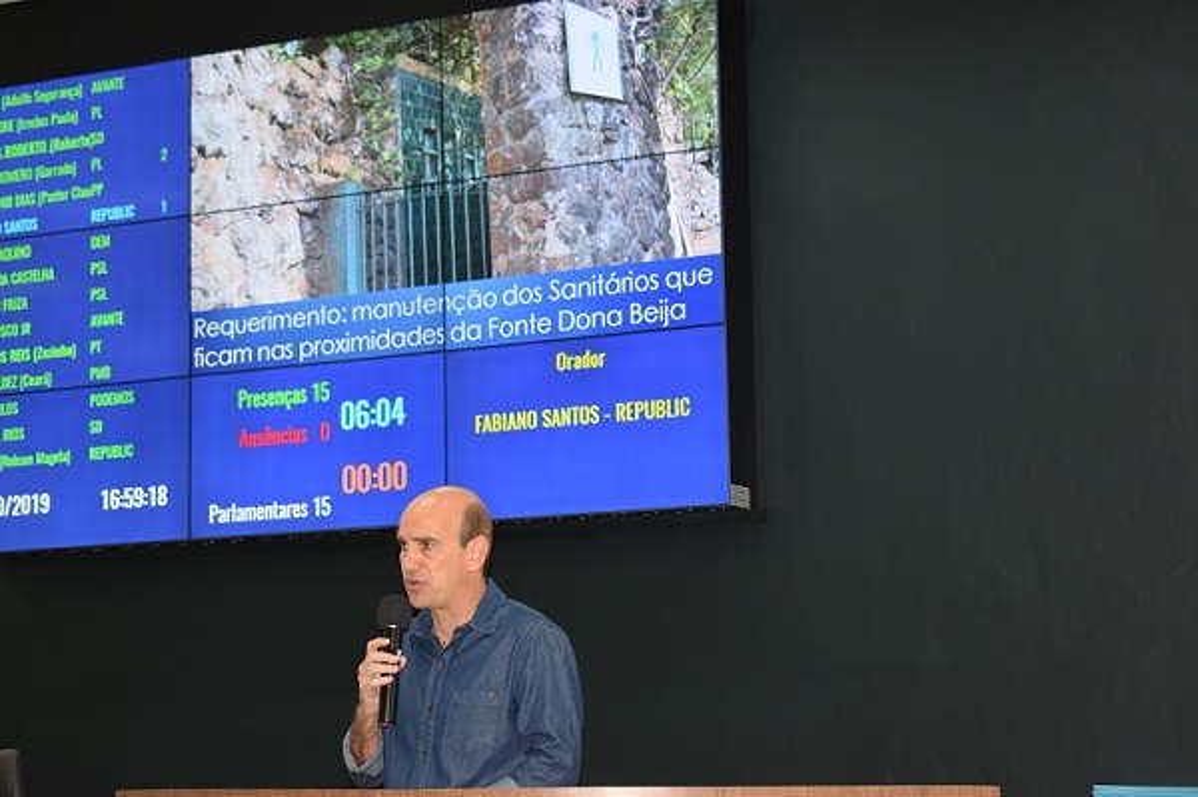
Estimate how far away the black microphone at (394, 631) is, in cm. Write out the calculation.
Edges: (391, 593), (391, 726)
Actual span across the view ≈ 25.0 cm
Span in the image = 726 − 593 = 133 px
Focal length ≈ 2490 px
Distance = focal length × actual span ÷ span in the image = 2490 × 25.0 ÷ 133 = 468.0 cm
